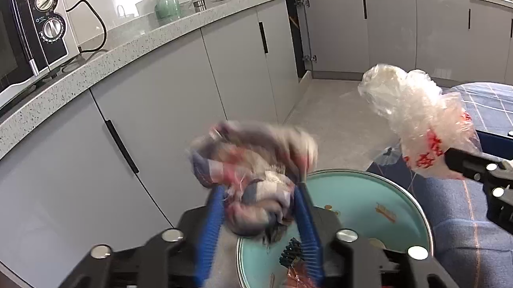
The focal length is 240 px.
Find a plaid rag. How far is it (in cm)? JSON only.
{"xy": [259, 162], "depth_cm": 12.8}
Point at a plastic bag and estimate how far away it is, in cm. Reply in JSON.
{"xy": [430, 121], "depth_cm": 14.3}
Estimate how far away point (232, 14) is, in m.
0.809
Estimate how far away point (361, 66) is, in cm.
170.5
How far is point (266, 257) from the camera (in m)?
0.310
